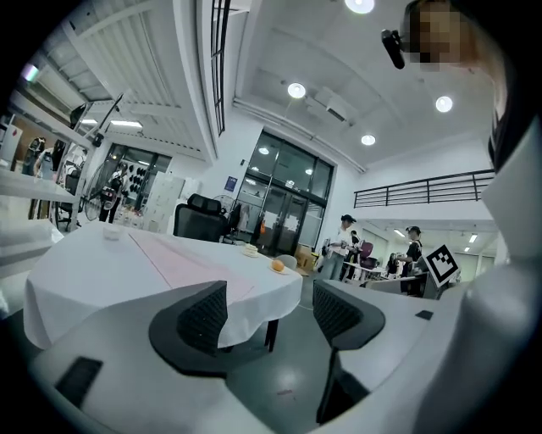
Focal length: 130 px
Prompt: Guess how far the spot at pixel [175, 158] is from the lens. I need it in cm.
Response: roughly 338.9 cm

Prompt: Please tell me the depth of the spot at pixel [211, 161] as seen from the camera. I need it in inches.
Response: roughly 138.9 in

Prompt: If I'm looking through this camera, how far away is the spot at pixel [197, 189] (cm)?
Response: roughly 336.8 cm

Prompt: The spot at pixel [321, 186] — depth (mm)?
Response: roughly 5231 mm

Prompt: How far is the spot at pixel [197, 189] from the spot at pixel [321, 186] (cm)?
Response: roughly 469.9 cm

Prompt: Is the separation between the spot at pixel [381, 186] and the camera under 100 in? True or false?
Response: false

